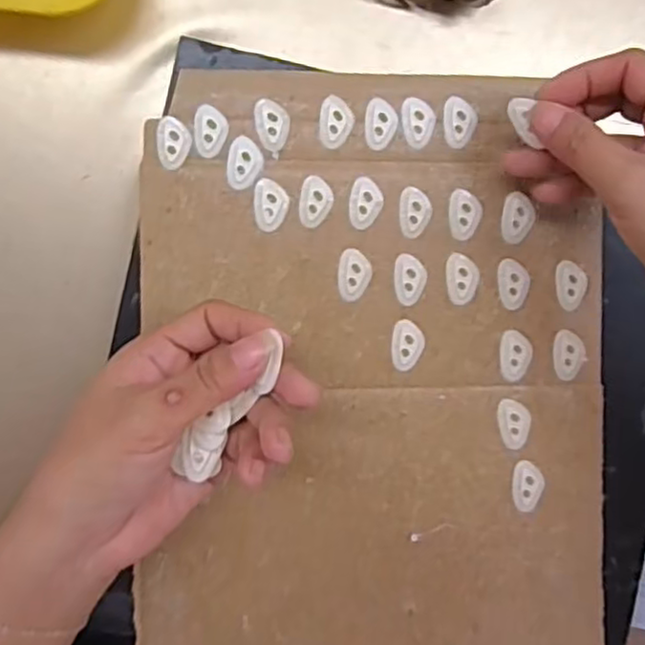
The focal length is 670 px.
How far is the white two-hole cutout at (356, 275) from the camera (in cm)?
34.3
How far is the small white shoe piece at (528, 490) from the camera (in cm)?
35.2
